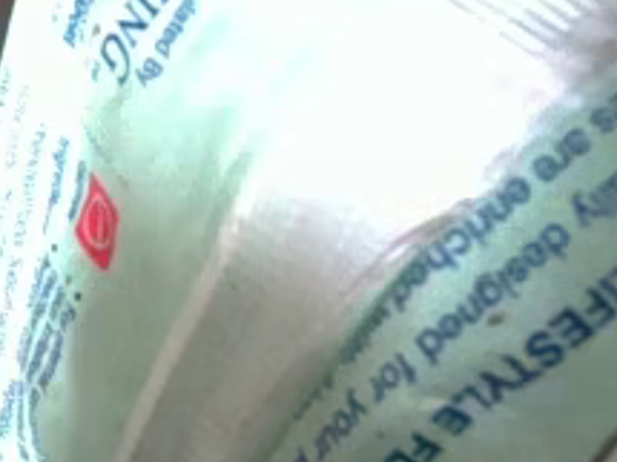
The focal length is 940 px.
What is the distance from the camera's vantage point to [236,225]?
7.0 centimetres

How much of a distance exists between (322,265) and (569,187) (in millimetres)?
16

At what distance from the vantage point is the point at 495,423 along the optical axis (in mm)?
61

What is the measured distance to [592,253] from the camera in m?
0.062

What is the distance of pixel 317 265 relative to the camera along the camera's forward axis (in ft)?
0.219

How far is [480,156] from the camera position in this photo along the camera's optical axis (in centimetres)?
6.5

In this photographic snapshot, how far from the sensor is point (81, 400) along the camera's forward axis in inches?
3.15

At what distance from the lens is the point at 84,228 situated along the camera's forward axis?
0.267ft

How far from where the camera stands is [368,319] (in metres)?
0.065

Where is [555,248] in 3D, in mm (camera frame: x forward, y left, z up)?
(62, -15, -1)

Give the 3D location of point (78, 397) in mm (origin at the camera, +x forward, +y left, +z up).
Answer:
(80, 20, -15)

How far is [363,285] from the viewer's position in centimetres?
6.6

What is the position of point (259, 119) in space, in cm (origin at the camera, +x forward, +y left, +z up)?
(7.0, 0.4, 0.8)
